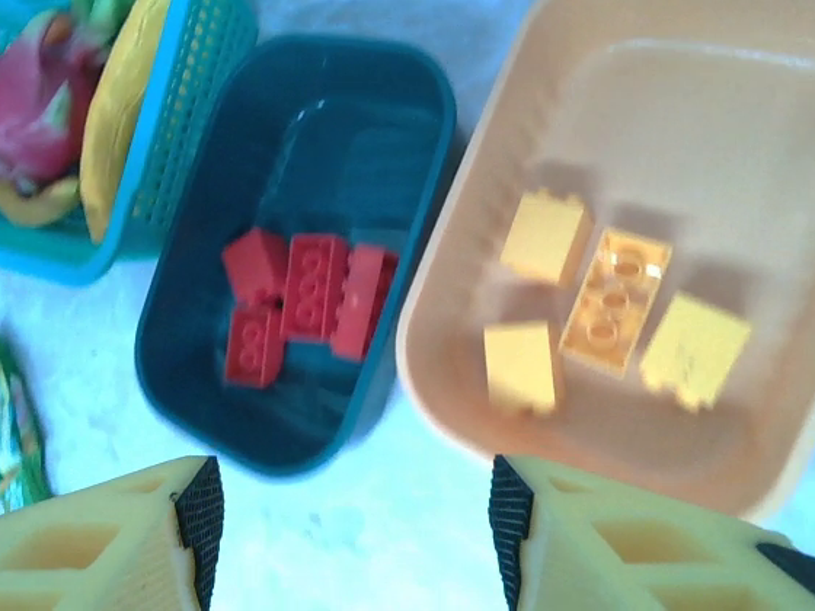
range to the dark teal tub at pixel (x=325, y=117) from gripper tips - 33.8cm
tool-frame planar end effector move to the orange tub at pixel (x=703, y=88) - 17.9cm right and 2.9cm up
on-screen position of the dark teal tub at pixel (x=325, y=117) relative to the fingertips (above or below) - above
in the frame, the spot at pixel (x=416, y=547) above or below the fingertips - below
